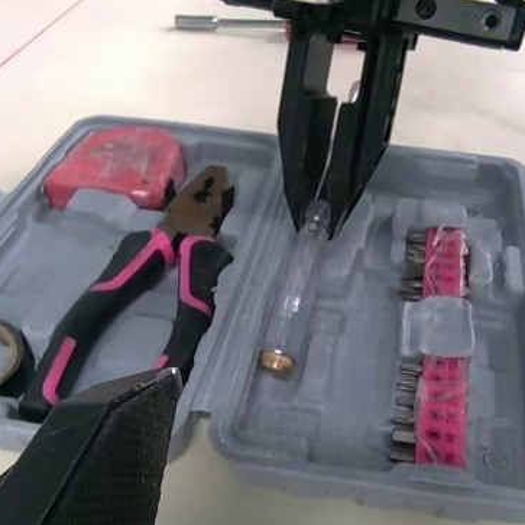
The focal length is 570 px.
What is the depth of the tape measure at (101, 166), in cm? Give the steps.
Physical size: about 6.4 cm
Opposite edges: (56, 166), (186, 168)
Size in pixels = sqrt((186 - 56)^2 + (168 - 166)^2) = 130 px
Depth = focal length * physical size / size in pixels = 570 * 6.4 / 130 = 28.1 cm
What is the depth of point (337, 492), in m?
0.182
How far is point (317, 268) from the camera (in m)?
0.251
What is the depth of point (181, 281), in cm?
23.6
